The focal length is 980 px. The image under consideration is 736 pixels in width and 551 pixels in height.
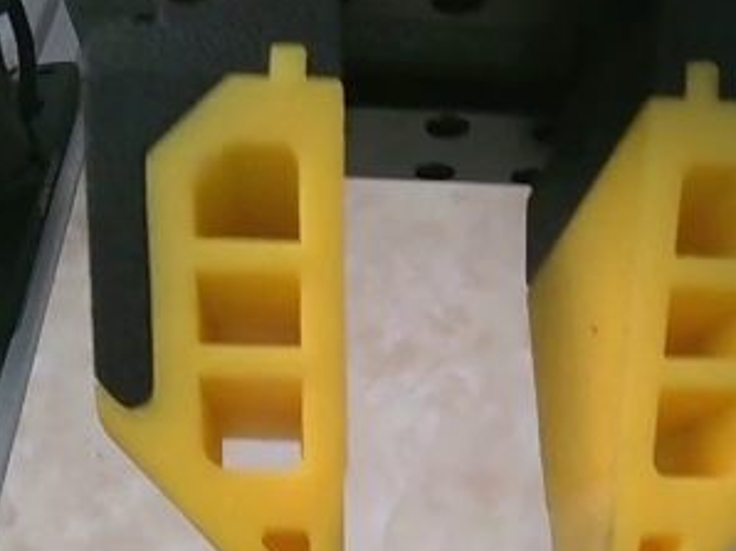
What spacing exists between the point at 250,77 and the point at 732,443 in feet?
0.214

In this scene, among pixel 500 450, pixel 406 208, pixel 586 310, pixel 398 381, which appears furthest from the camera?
pixel 406 208

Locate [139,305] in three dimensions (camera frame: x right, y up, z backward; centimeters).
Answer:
(-2.3, -0.3, -10.0)

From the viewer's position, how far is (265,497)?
0.100 m

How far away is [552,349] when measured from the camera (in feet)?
0.448

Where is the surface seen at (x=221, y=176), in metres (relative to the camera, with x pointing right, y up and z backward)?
(-0.015, 0.010, -0.103)

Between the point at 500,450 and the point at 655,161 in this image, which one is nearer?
the point at 655,161

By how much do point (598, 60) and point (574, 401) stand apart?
0.142 ft

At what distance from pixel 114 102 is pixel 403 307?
261 millimetres

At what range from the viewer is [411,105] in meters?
0.142

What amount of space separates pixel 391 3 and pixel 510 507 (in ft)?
0.641

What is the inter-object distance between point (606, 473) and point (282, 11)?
0.199 ft

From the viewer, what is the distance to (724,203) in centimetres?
10.9

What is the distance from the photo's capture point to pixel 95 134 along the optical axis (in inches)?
3.94

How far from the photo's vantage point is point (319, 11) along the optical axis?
10.4cm

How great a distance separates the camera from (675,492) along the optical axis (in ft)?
0.339

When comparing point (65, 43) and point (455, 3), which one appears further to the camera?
point (65, 43)

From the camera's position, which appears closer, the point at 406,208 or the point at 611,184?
the point at 611,184

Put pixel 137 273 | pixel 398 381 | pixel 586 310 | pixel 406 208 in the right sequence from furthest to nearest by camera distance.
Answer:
pixel 406 208
pixel 398 381
pixel 586 310
pixel 137 273

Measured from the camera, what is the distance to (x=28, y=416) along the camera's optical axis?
0.336 metres

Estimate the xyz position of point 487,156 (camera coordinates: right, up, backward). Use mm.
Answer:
(19, 18, -153)

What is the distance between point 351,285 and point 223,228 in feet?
0.858

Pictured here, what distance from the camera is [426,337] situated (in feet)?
1.125
